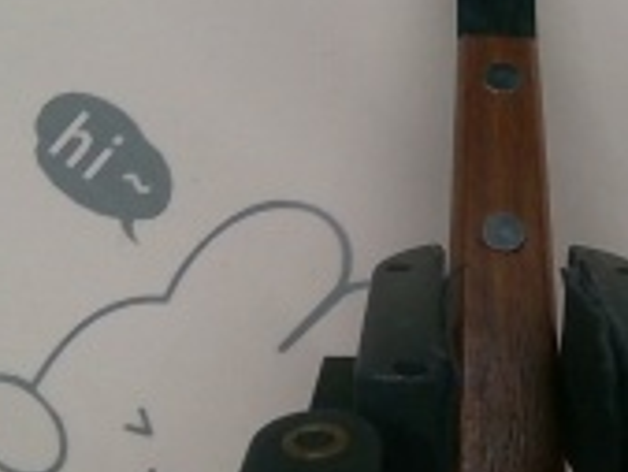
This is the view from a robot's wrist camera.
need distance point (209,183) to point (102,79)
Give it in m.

0.031 metres

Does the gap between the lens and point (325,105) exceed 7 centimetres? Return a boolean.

true

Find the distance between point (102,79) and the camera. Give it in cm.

16.6 centimetres

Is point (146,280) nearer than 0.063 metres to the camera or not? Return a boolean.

false

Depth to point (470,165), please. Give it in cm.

10.0 centimetres

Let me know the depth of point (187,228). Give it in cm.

15.3 centimetres

